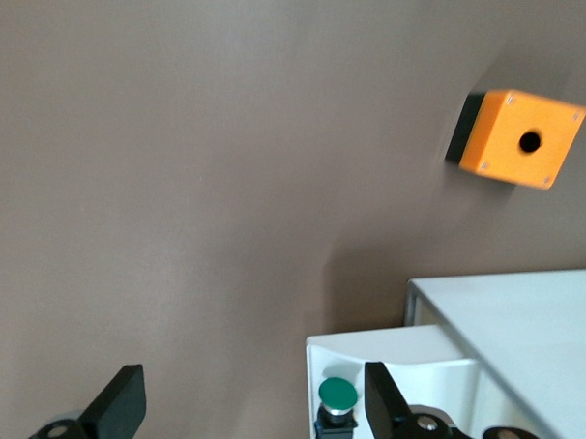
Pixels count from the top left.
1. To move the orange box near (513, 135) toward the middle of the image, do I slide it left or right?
Left
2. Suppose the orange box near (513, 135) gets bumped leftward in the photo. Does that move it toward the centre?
Yes
